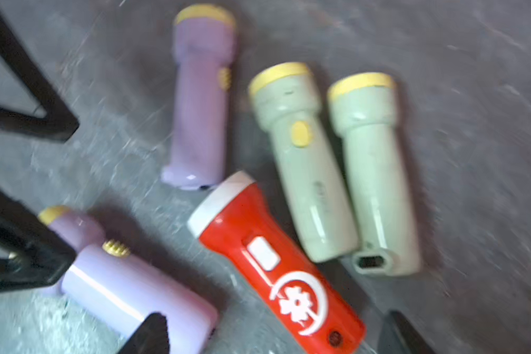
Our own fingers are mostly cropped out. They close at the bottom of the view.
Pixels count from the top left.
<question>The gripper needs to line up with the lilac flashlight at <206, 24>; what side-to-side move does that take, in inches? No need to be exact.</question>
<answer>2 inches to the left</answer>
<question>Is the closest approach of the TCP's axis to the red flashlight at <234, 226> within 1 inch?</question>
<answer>no</answer>
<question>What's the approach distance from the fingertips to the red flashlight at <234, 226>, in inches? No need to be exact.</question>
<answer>4 inches</answer>
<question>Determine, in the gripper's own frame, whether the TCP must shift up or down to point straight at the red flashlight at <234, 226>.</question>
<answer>down</answer>
